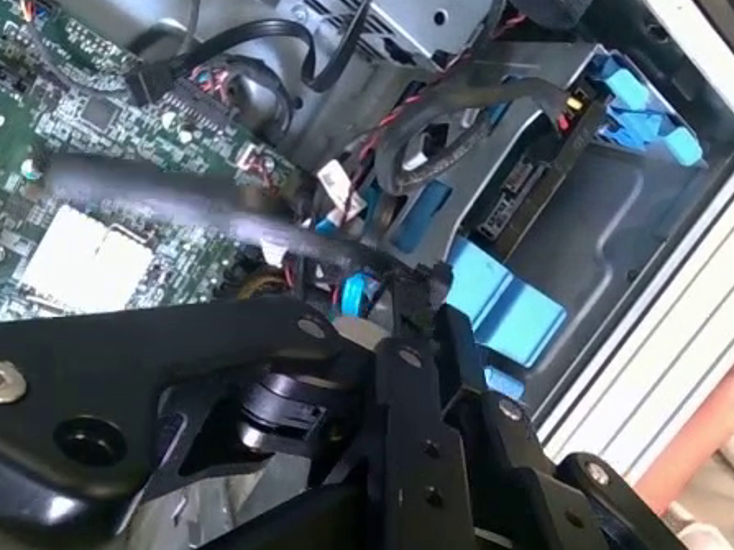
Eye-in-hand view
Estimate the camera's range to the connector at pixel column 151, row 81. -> 261 mm.
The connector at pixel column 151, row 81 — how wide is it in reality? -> 19 mm.
